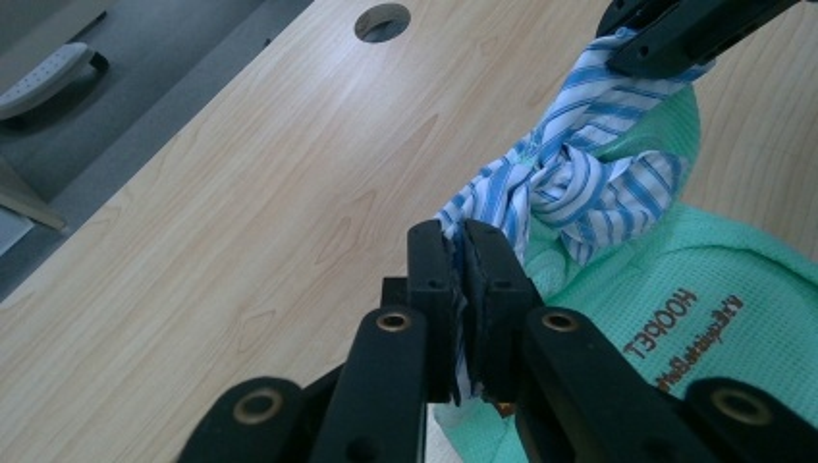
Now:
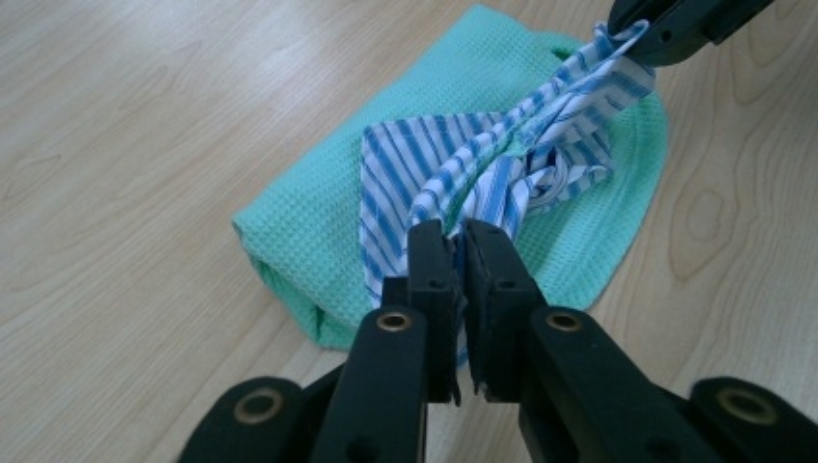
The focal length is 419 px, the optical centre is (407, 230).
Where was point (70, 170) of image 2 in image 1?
[286, 327]
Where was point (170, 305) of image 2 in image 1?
out of view
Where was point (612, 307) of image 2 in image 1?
out of view
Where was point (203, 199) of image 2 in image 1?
hidden
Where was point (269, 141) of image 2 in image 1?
hidden
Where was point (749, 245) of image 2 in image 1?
out of view
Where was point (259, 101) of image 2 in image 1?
hidden
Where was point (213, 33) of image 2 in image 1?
[386, 181]
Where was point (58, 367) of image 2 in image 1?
out of view
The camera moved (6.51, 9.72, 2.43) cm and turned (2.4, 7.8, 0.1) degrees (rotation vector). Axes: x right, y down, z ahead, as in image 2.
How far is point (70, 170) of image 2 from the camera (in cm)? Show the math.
Same point in image 1: (286, 327)
Lens distortion: small
Corrected for the turn = (286, 327) rotated by (-2.4, -7.8, -0.1) degrees = (220, 351)
Disparity in y = 351 - 170 = 181 px
Pixels from centre = 351 - 230 = 121 px
Depth = (focal length * move down - pixels from centre * move ahead) / disparity = (419 * 9.72 - 121 * 2.43) / 181 = (4072.68 - 294.03) / 181 = 3778.65 / 181 = 20.9 cm
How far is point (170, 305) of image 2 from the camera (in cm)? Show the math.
Same point in image 1: out of view, so can't triangulate
Depth: about 16.7 cm
